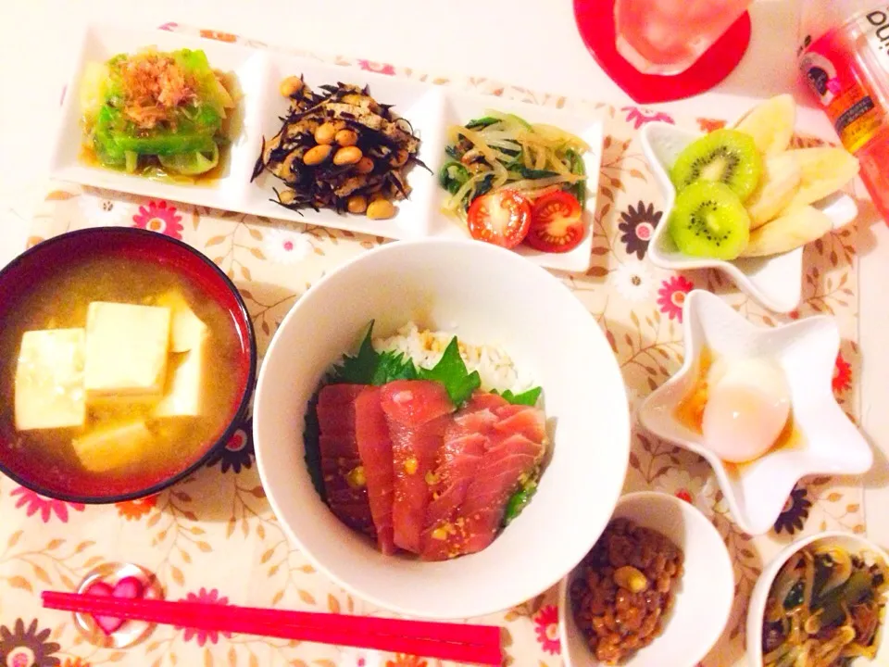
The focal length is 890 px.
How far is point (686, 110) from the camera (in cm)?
48.8
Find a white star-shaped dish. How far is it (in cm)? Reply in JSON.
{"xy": [806, 399], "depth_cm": 43.1}
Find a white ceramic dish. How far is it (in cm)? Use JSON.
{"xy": [265, 122], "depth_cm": 45.2}
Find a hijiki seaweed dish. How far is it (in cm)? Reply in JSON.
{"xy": [340, 152], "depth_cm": 43.6}
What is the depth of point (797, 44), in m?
0.504
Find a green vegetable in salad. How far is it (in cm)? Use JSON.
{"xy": [156, 112], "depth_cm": 43.0}
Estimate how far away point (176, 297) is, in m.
0.407
